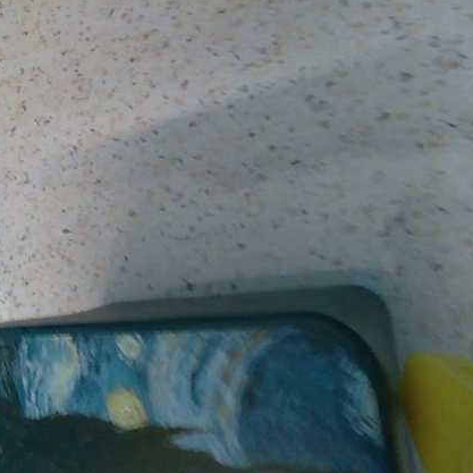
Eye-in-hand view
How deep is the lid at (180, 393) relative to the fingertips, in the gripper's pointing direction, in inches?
0.2
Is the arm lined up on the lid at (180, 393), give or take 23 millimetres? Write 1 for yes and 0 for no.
1
